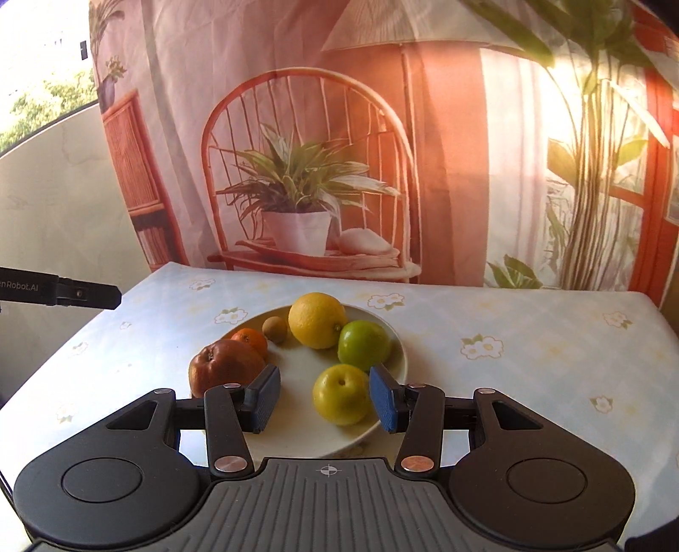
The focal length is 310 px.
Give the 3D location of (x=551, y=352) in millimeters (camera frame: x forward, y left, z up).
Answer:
(254, -225, -56)

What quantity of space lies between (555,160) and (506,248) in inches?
6.50

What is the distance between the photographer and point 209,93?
45.9cm

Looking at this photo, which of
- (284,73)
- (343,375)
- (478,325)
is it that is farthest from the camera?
(284,73)

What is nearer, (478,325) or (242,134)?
(478,325)

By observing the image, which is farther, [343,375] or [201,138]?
[201,138]

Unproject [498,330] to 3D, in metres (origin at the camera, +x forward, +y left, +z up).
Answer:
(0.300, -0.183, -0.036)

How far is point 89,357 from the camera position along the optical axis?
1.224 ft

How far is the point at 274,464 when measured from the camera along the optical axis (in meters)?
0.058

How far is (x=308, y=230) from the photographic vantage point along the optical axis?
547 millimetres

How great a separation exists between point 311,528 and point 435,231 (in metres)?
0.484

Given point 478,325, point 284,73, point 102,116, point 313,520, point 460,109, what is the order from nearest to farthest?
point 313,520
point 478,325
point 460,109
point 284,73
point 102,116

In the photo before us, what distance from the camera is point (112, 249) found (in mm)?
887

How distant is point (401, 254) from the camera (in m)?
0.509

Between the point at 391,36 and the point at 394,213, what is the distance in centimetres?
27.5

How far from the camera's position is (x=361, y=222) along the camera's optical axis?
502 mm

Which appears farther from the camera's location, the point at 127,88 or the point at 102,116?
the point at 102,116

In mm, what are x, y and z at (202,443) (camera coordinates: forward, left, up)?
(239, 106, -127)

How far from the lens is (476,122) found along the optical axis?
353 mm

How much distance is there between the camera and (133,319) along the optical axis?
1.453ft

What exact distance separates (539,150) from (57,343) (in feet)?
4.680

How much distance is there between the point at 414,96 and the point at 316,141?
167mm

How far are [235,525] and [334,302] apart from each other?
263 mm
